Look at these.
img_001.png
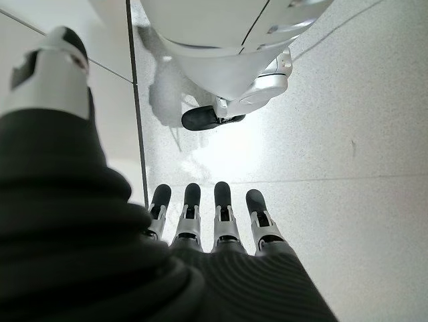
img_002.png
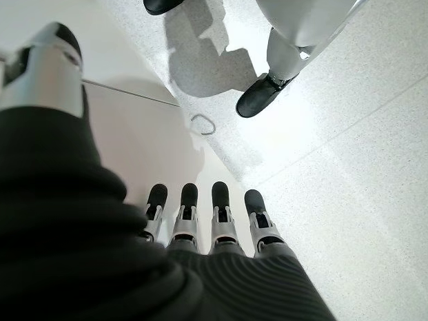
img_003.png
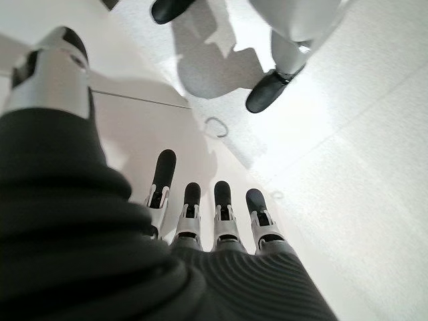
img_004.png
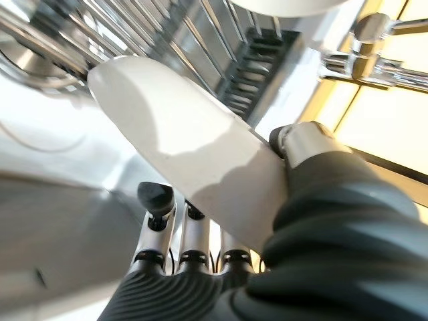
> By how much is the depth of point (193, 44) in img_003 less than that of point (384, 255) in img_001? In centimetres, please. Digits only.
9.0
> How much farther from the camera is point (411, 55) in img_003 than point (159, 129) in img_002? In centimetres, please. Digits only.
24.6
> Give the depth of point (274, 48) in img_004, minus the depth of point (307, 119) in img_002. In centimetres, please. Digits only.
-31.1
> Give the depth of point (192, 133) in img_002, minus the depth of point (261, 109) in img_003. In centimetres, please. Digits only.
-12.0
